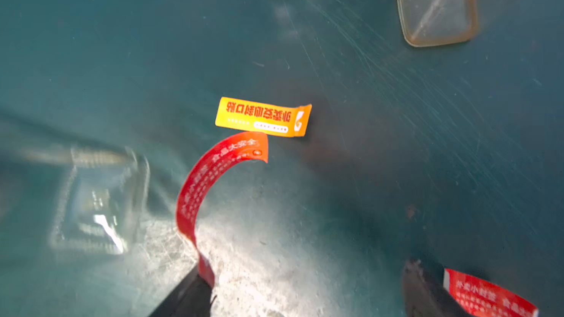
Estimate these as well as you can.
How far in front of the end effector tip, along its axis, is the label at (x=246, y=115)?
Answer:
4.6 inches
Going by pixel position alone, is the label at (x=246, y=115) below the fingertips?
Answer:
no
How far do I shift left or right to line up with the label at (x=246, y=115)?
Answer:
1.7 inches to the left
